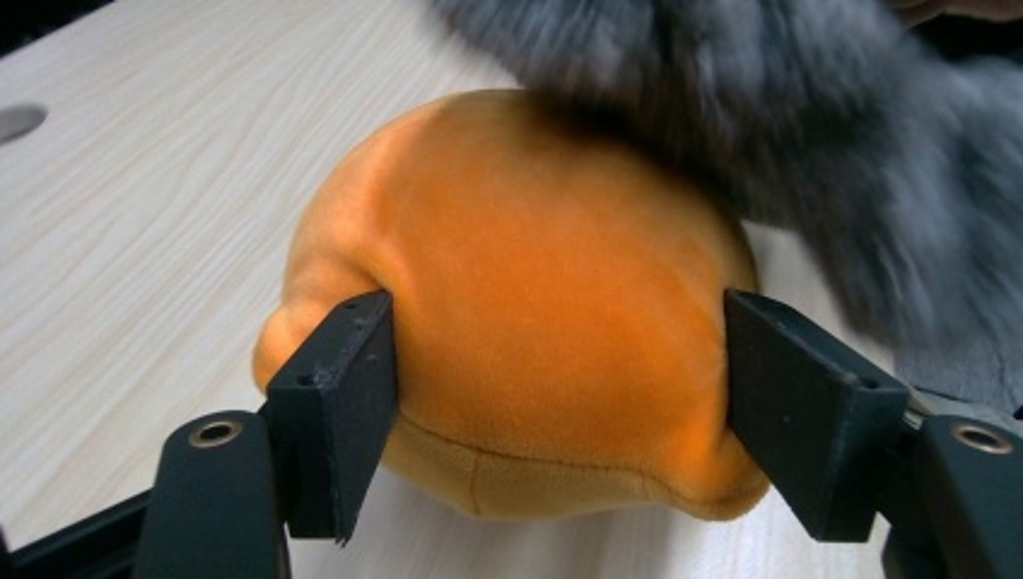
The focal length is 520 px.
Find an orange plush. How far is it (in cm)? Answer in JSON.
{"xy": [556, 259], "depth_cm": 8.7}
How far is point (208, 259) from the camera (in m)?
0.25
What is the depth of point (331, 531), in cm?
7.1
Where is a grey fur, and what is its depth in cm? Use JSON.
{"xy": [787, 90], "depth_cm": 8.2}
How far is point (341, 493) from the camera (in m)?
0.07
